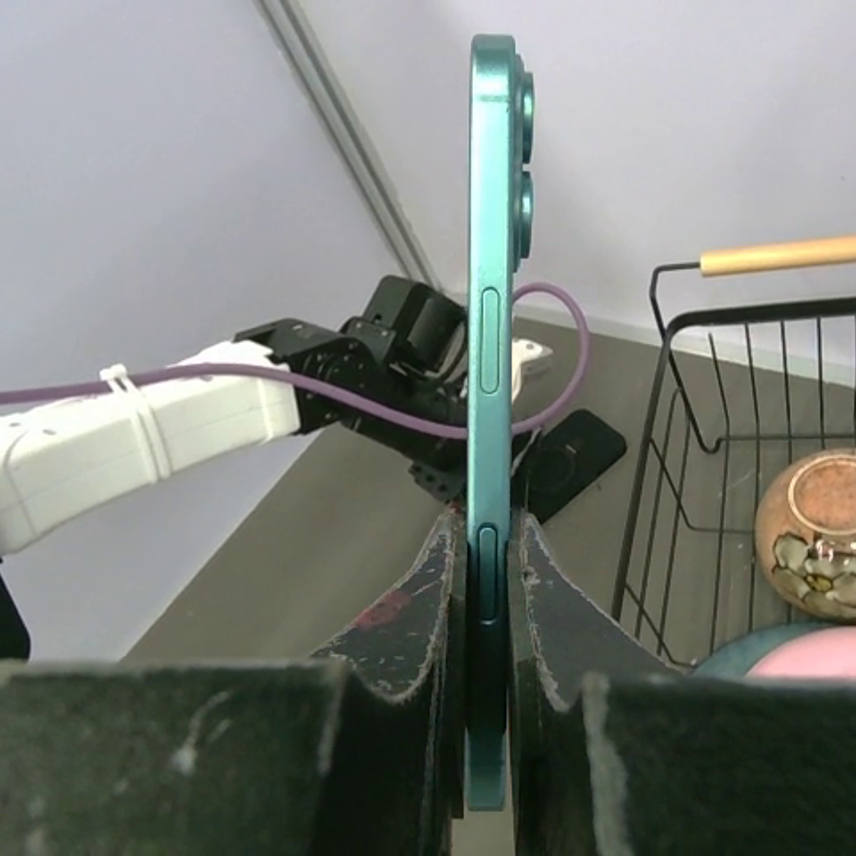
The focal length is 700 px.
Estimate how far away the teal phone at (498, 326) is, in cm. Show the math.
True size ≈ 12.8 cm
Opposite edges: (493, 809), (502, 36)
Size in pixels = √((502 − 493)² + (809 − 36)²) = 773 px
Distance from the camera = focal length × true size ÷ size in pixels = 700 × 12.8 ÷ 773 = 11.6 cm
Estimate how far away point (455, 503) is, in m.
0.592
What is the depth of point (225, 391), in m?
0.412
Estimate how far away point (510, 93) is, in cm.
11.4
